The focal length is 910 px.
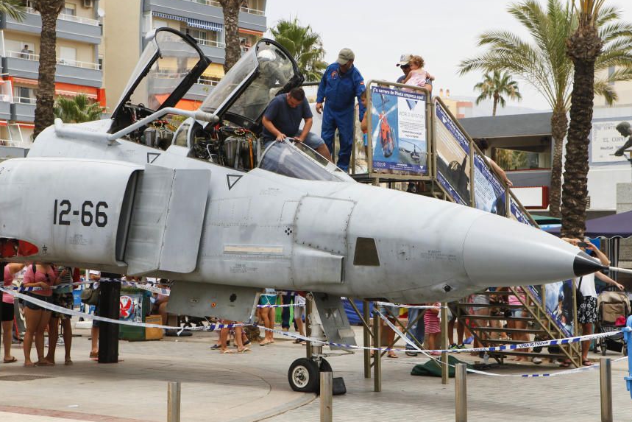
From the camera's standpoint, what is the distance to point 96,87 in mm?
58344

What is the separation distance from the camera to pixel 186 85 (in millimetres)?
13205

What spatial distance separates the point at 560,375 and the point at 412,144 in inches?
178

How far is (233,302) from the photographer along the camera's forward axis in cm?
1156

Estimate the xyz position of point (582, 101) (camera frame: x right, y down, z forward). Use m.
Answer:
(7.29, -3.00, 24.98)

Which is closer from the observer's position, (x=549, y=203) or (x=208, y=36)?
(x=549, y=203)

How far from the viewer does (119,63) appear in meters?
62.5

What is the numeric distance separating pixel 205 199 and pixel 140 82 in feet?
8.25

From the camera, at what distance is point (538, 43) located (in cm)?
3540

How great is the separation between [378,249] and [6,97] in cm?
4731

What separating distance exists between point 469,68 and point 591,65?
13025 mm

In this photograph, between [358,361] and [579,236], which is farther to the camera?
[579,236]

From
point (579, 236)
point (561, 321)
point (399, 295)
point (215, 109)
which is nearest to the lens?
point (399, 295)

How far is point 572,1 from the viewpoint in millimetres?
24585

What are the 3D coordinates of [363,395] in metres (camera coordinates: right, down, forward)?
(0.59, 2.33, 11.53)

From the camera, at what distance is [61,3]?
23086 mm

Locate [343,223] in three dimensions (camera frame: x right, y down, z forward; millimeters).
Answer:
(309, 142, 10328)

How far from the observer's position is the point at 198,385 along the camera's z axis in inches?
477

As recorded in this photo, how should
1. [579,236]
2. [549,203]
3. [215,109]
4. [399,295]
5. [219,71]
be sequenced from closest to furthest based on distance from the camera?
[399,295] → [215,109] → [579,236] → [549,203] → [219,71]

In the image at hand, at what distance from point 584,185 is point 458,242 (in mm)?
17343

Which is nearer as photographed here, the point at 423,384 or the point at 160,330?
the point at 423,384

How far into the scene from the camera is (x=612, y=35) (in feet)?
113

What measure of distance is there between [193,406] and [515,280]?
384cm
